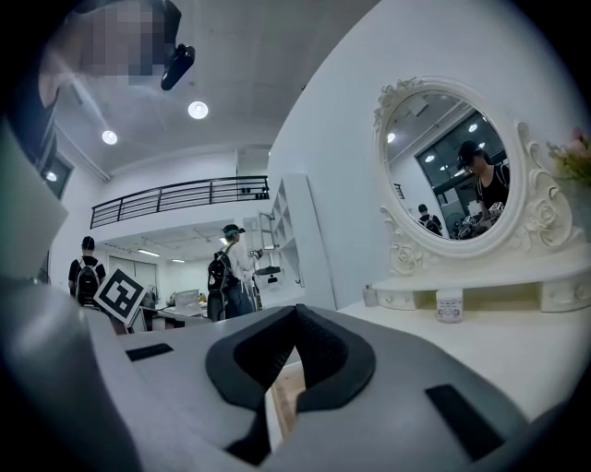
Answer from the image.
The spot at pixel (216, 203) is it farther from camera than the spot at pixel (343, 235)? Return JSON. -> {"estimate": true}
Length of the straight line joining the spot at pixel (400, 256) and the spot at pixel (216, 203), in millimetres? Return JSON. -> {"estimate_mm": 3555}
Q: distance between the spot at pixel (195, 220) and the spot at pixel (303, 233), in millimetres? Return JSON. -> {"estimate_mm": 2924}
